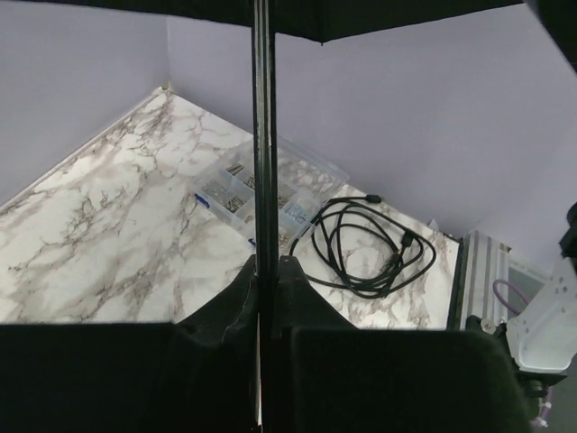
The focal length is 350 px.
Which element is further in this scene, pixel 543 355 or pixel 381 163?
pixel 381 163

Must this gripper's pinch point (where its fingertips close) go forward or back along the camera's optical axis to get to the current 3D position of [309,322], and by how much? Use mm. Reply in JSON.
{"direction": "back", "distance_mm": 69}

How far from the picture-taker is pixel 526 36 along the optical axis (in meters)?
0.488

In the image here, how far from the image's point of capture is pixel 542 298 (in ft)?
1.355

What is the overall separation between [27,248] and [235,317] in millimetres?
552

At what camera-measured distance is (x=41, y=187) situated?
0.559 meters

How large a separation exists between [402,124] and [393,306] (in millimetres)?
329

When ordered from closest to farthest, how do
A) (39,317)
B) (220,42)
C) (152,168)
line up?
(39,317) < (152,168) < (220,42)

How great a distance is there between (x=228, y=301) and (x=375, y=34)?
590 mm

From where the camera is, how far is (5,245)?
49.3 cm

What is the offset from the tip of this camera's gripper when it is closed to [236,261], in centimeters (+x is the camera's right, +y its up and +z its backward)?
(-8.2, -4.6, -42.4)

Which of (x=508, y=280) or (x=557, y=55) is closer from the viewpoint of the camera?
(x=557, y=55)

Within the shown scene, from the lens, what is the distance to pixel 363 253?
65.1 cm

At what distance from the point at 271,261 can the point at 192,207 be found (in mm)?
519

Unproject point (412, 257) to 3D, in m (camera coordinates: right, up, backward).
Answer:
(0.233, -0.070, -0.676)

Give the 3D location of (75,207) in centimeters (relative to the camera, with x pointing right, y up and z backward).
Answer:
(-34.1, 2.2, -55.4)

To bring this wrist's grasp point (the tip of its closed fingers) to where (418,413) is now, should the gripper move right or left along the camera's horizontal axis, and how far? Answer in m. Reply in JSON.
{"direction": "right", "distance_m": 0.017}

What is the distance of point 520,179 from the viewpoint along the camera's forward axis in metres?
0.634

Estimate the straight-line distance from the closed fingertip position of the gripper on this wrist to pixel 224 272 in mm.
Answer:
423

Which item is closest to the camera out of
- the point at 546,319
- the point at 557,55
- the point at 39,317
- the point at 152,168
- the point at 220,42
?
the point at 546,319

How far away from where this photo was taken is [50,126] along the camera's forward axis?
552mm

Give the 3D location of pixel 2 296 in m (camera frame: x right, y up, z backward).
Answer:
(-0.377, -0.099, -0.456)

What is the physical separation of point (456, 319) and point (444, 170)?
0.918ft

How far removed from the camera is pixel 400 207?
30.99 inches

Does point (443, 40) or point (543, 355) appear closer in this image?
point (543, 355)

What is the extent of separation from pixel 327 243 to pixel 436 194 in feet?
0.893

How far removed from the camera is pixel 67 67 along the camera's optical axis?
20.93 inches
